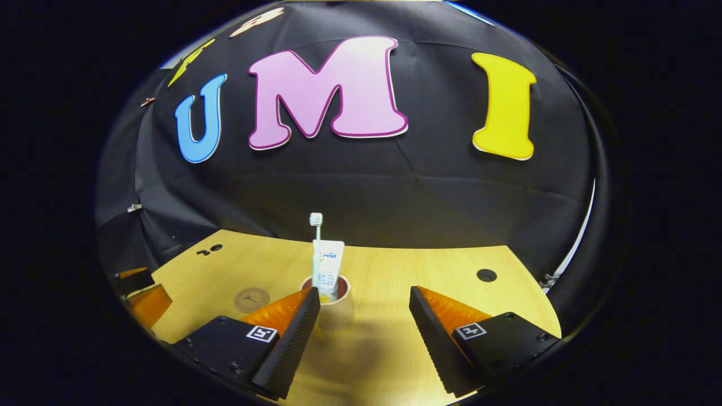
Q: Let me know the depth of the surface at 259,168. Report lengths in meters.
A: ~0.409 meters
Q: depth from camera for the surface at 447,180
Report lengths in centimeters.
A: ~37.4 centimeters
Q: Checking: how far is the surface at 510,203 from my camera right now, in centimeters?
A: ~36.7 centimeters
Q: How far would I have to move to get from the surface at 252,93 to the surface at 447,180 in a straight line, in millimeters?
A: ~518 millimeters
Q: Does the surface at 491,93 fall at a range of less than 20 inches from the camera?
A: yes
